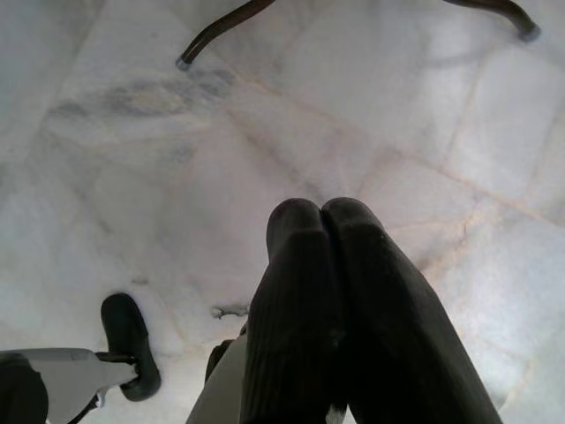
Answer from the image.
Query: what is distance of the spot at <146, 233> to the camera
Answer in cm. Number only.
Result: 65.9
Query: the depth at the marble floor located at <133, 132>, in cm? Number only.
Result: 67.7
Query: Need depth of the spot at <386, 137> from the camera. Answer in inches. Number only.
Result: 25.1
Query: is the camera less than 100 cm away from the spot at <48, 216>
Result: yes
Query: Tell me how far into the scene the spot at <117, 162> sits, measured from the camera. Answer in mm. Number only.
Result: 675
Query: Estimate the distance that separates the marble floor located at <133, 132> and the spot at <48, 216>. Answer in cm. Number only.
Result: 23.1
